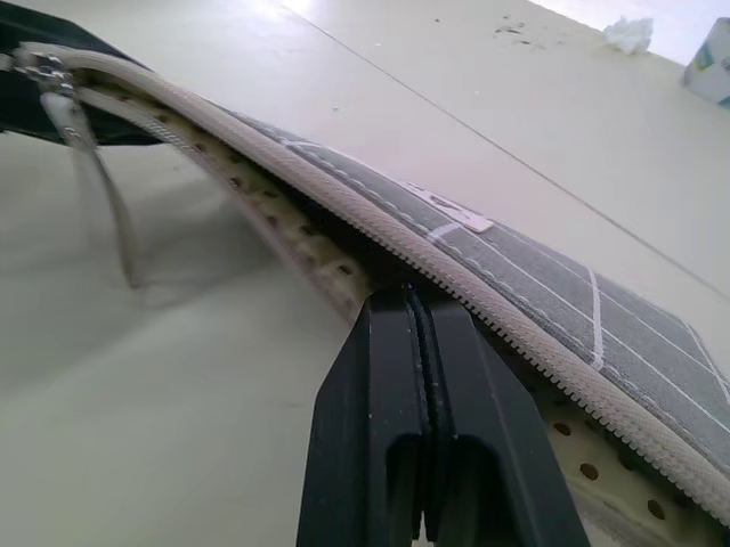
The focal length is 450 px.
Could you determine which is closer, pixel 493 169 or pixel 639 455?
pixel 639 455

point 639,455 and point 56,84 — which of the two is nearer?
point 639,455

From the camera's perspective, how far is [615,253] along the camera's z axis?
23.5cm

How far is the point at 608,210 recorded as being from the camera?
267 millimetres

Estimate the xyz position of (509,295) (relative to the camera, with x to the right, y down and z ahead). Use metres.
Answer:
(0.028, 0.004, 0.083)

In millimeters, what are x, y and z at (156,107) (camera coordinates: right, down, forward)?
(-50, -41, 110)

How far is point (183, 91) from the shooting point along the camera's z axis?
4.10 inches

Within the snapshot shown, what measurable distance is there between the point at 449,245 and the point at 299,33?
37.9cm

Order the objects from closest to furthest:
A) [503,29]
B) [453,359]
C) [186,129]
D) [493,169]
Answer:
1. [453,359]
2. [186,129]
3. [493,169]
4. [503,29]

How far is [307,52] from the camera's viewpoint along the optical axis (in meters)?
0.375

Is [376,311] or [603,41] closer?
[376,311]

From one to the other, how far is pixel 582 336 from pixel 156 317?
0.136 m

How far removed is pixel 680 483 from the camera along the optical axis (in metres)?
0.072

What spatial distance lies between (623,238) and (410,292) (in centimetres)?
21.4

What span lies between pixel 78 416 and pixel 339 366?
0.104 m

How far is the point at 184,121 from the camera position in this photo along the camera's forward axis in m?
0.110

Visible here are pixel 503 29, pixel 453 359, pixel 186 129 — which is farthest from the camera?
pixel 503 29

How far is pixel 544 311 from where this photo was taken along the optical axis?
8.5 centimetres

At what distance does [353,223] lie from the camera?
91 mm

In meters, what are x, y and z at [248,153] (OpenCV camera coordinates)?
(-0.025, -0.026, 0.099)

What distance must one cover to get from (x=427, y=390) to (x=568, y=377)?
27mm

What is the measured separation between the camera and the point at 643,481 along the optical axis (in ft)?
0.258
